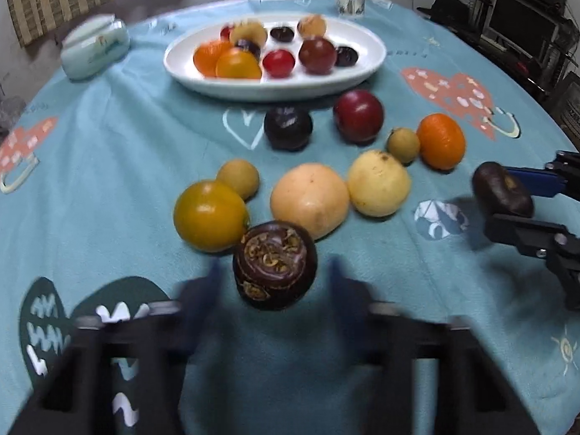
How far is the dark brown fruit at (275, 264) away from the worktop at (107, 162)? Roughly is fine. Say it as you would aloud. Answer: seventeen centimetres
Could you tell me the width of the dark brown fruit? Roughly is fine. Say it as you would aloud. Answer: four centimetres
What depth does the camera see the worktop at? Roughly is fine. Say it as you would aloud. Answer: nineteen centimetres
